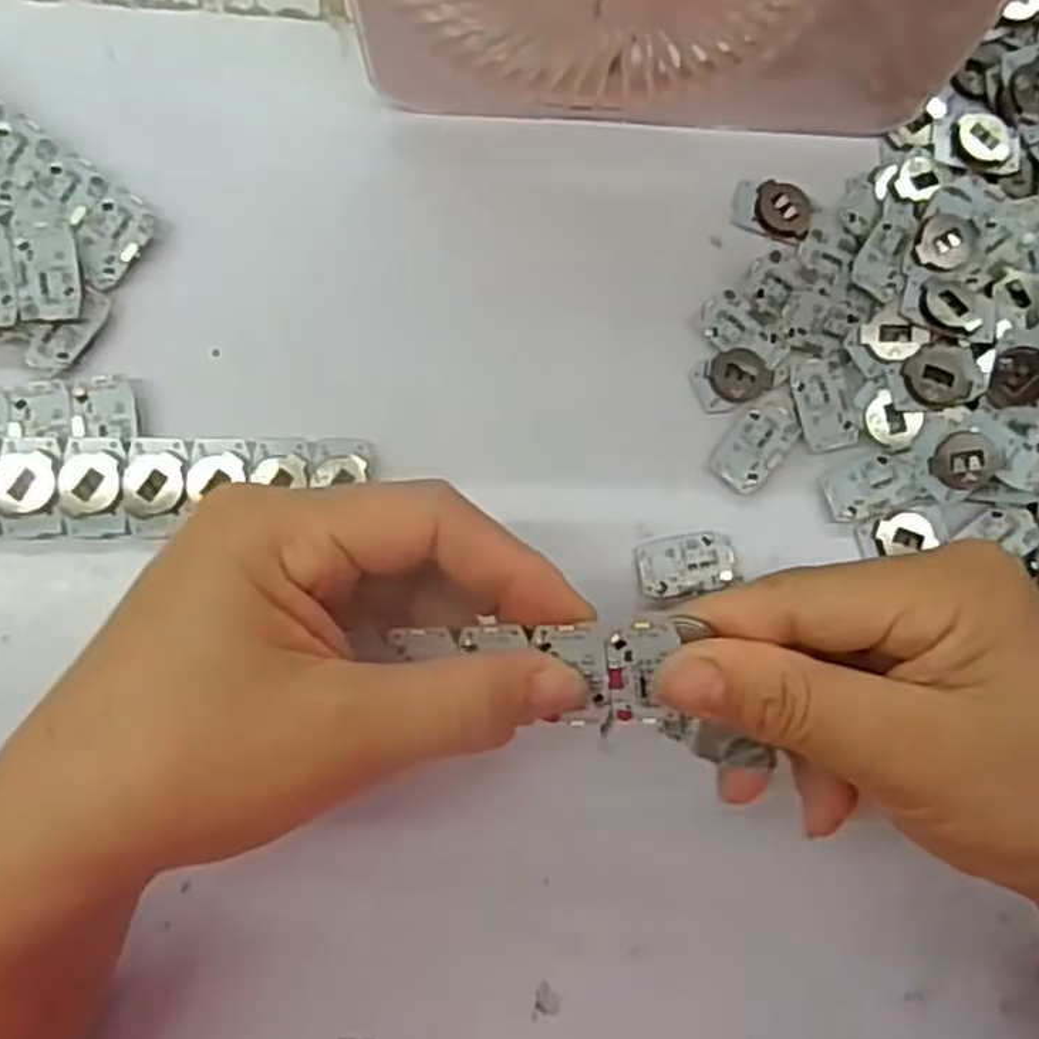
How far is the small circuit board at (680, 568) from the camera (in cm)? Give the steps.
Opposite edges: (636, 576), (736, 555)
Actual span ≈ 3.2 cm
Apparent span = sqrt((736 - 636)^2 + (576 - 555)^2) = 102 px
Focal length ≈ 950 px
Distance from the camera = focal length * actual span / apparent span = 950 * 3.2 / 102 = 29.8 cm
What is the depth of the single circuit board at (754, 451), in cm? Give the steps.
Opposite edges: (787, 405), (721, 482)
Actual span ≈ 3.2 cm
Apparent span = sqrt((787 - 721)^2 + (482 - 405)^2) = 101 px
Distance from the camera = focal length * actual span / apparent span = 950 * 3.2 / 101 = 30.1 cm
